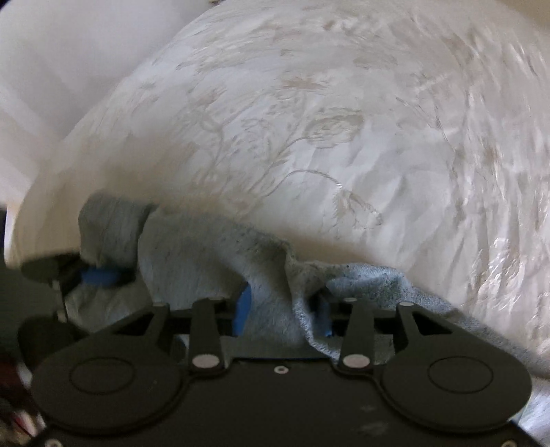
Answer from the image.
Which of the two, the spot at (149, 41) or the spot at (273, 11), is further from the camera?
The spot at (149, 41)
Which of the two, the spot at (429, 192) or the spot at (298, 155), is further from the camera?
The spot at (298, 155)
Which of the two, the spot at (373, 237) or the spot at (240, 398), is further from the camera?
The spot at (373, 237)
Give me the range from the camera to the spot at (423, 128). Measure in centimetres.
About 19.1 cm
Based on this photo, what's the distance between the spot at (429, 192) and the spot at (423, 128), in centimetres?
About 6.8 cm
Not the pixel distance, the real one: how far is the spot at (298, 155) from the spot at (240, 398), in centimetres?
About 20.1 cm
